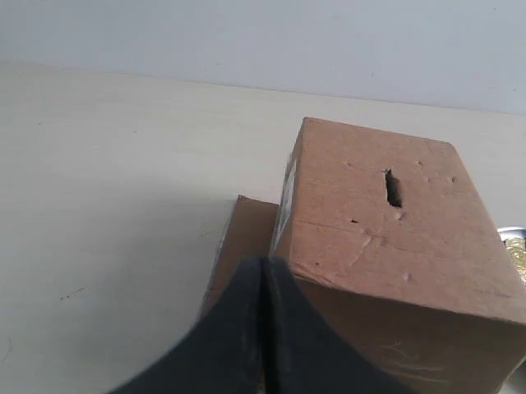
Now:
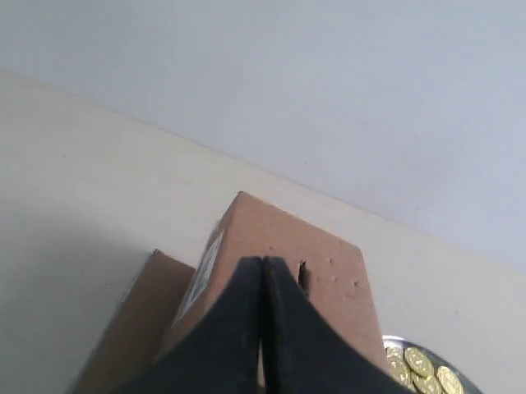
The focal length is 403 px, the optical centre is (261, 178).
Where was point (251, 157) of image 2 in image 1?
[312, 83]
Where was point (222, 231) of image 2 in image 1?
[295, 160]
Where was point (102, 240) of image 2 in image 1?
[188, 198]
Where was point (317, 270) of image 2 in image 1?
[406, 175]
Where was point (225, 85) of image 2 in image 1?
[266, 14]
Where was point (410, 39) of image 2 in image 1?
out of view
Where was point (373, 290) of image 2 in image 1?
[478, 187]
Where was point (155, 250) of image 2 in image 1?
[239, 196]
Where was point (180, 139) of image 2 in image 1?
[237, 85]
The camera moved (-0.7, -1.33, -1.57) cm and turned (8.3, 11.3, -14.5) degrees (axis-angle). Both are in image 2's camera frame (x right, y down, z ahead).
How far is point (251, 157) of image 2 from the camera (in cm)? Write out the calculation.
Same point in image 1: (312, 83)
Lens distortion: small
Corrected for the turn = (312, 83) rotated by (-8.3, -11.3, 14.5) degrees = (247, 149)
Parallax in y = 149 − 157 = -8 px, too small to triangulate
Estimated depth ≈ 71.5 cm
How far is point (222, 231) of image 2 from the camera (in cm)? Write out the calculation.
Same point in image 1: (295, 160)
Lens distortion: small
Corrected for the turn = (295, 160) rotated by (-8.3, -11.3, 14.5) degrees = (212, 217)
Parallax in y = 217 − 231 = -14 px
Pixels from centre = 217 − 178 = 39 px
Depth = (focal length × move down − pixels from centre × move ahead) ÷ parallax = (403 × (-1.33) − 39 × (-1.57)) ÷ (-14) = (-535.99 − (-61.23)) ÷ (-14) = -474.76 ÷ (-14) = 33.9 cm
